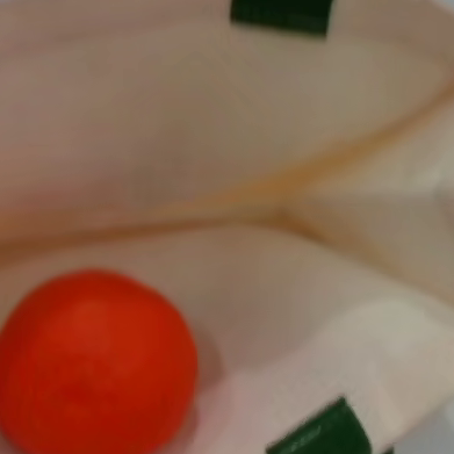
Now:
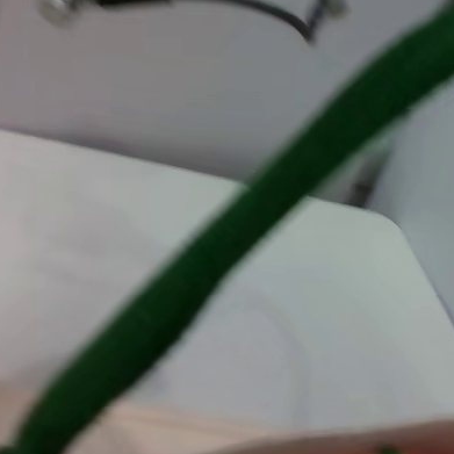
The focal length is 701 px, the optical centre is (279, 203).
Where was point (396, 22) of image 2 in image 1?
out of view
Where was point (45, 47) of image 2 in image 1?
out of view
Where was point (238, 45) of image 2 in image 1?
out of view
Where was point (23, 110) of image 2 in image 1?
out of view
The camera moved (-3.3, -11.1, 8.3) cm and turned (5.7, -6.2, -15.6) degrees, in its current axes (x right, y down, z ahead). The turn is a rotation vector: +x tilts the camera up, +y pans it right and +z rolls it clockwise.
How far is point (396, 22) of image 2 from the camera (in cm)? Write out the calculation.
Match in image 1: out of view, so can't triangulate
Depth ≈ 65.4 cm
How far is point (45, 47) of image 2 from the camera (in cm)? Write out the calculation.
Match in image 1: out of view, so can't triangulate
Depth ≈ 59.8 cm
